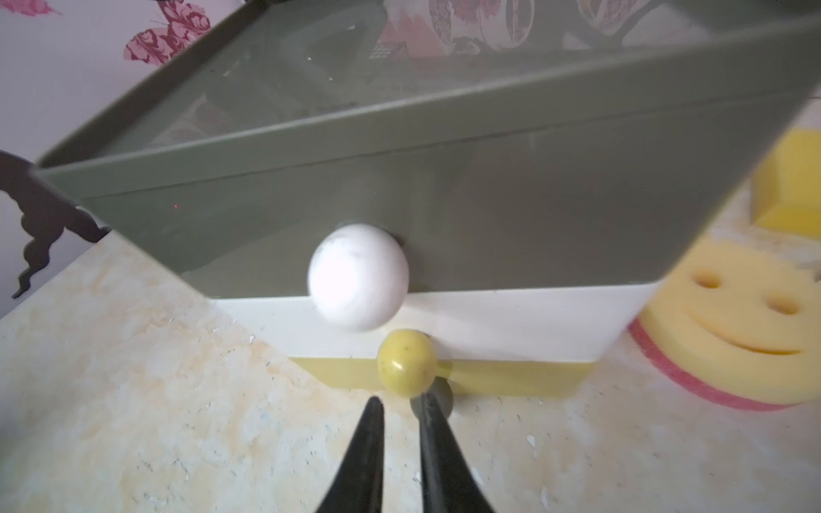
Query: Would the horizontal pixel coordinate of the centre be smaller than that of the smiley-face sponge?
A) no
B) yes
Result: B)
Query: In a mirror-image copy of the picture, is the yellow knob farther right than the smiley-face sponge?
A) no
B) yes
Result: B)
